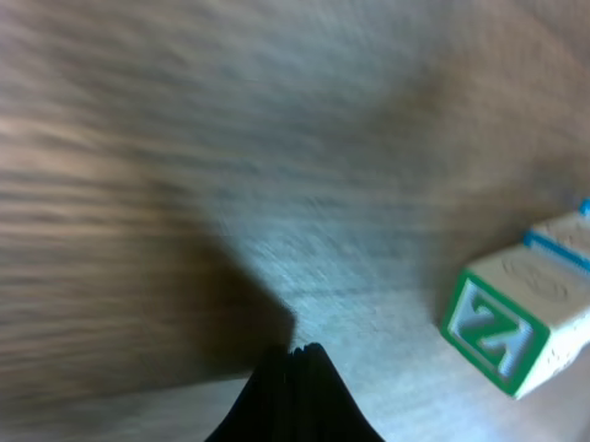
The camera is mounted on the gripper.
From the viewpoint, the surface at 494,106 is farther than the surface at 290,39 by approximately 3.3cm.
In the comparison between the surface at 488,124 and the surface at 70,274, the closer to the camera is the surface at 70,274.
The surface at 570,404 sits 35.8cm from the camera.
